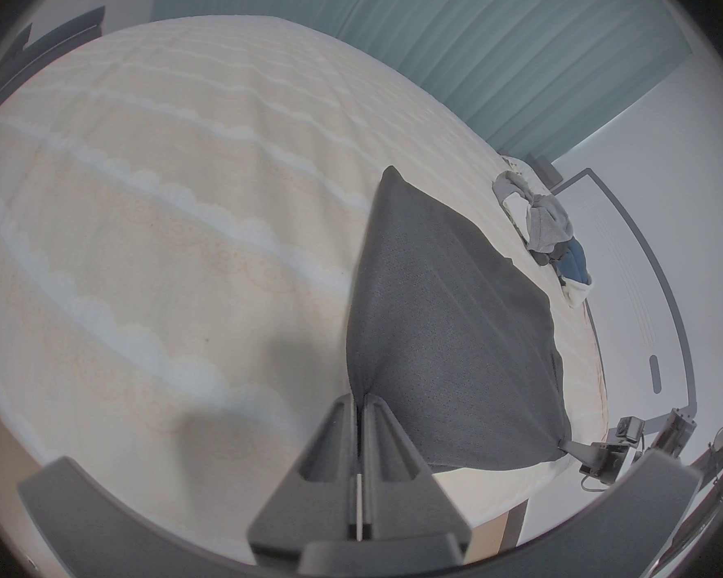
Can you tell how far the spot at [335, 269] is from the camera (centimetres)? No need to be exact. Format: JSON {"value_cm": 13}
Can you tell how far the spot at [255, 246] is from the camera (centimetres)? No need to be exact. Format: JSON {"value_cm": 10}
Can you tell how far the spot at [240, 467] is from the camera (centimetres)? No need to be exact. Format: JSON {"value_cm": 6}
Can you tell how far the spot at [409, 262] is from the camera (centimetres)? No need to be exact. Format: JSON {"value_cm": 14}
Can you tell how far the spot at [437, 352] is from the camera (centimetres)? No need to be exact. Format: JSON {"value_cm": 12}
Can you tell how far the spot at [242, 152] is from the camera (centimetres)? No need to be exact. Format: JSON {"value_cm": 12}
